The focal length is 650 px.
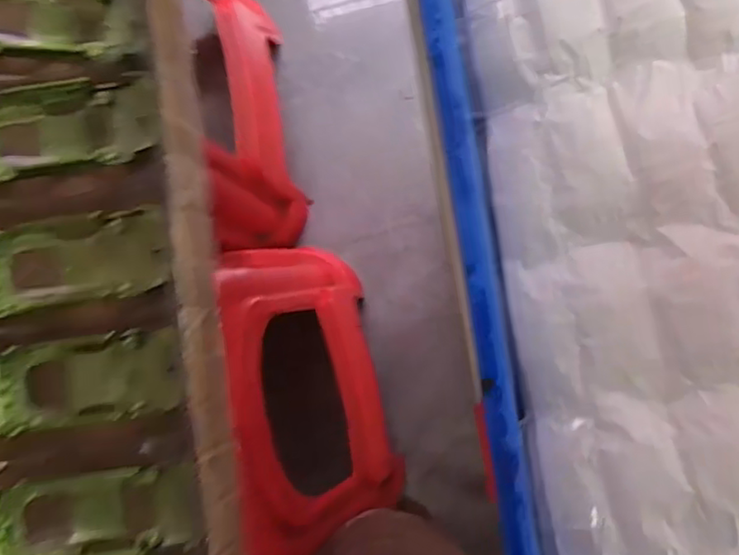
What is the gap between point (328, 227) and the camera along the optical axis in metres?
0.942

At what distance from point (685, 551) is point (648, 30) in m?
0.276

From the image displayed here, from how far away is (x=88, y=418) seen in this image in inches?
16.70

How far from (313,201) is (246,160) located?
17.6 centimetres

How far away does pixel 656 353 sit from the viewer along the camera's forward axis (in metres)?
0.326

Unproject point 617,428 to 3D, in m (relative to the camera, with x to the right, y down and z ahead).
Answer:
(0.129, 0.079, 0.328)

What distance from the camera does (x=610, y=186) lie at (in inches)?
13.21

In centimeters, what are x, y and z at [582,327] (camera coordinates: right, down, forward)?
(11.1, 2.6, 33.0)

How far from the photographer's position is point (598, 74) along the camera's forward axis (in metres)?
0.343

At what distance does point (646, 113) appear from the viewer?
336 millimetres

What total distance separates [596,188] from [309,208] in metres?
0.632

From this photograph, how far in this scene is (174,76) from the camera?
43.5 centimetres

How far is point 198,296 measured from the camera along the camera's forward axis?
0.418m

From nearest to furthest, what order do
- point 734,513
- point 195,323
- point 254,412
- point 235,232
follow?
point 734,513, point 195,323, point 254,412, point 235,232

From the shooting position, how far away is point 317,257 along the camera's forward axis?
2.873 feet

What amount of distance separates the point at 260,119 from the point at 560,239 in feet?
1.861

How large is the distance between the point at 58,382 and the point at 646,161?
15.22 inches

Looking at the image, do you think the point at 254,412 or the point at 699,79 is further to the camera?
the point at 254,412

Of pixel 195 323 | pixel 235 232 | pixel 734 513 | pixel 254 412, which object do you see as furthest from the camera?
pixel 235 232

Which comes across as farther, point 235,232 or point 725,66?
point 235,232

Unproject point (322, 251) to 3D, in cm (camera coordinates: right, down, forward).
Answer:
(-6.0, -3.6, 89.5)

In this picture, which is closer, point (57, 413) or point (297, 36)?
point (57, 413)

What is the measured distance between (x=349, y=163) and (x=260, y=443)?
523mm
